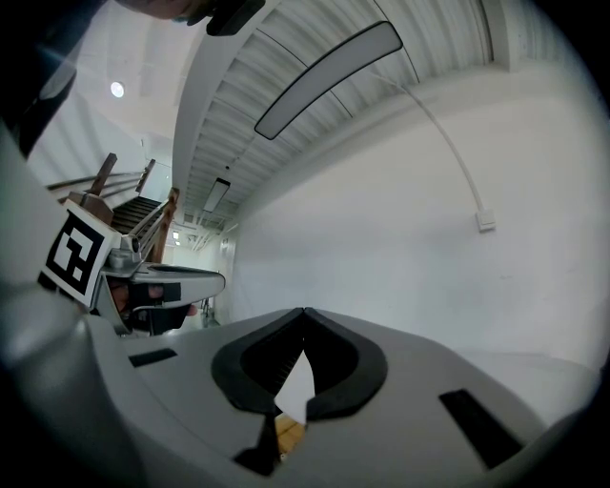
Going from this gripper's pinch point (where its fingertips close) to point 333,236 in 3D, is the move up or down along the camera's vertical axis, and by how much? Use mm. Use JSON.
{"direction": "up", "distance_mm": 76}

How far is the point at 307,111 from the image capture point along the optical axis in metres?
1.054

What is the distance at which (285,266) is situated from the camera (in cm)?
129.2

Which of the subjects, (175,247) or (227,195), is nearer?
(227,195)

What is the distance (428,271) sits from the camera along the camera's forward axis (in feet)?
1.797

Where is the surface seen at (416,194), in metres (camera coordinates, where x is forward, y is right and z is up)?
(0.643, 0.572, 0.239)

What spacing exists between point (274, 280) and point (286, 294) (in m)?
0.241

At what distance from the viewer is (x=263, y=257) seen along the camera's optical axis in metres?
1.611

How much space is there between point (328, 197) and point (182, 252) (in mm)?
6191

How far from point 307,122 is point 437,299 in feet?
5.486

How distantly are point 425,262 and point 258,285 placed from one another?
1561 millimetres

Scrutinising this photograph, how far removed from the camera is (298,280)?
113.3cm

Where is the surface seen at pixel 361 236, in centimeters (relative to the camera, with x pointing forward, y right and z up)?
(83.3, 32.1, 2.0)

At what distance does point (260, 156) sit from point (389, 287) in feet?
6.191

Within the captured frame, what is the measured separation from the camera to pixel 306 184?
4.338 ft

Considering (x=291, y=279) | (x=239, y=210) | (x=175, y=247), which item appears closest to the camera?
(x=291, y=279)

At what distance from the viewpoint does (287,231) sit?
1.376 m

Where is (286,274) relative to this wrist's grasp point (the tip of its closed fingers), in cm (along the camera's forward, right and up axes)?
(114.7, -18.3, -25.6)

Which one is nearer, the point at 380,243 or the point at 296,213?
the point at 380,243

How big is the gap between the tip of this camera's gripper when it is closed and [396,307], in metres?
0.731

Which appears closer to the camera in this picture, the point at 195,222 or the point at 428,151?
the point at 428,151

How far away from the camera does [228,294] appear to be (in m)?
2.284

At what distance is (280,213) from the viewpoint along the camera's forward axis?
1.538 m

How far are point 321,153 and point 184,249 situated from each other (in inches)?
244.43

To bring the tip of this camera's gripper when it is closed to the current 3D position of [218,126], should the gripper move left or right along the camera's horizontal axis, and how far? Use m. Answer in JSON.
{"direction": "left", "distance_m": 0.908}

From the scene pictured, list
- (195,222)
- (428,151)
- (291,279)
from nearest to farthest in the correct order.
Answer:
1. (428,151)
2. (291,279)
3. (195,222)

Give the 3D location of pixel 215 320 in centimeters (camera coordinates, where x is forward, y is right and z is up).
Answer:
(262.1, -202.1, -177.3)
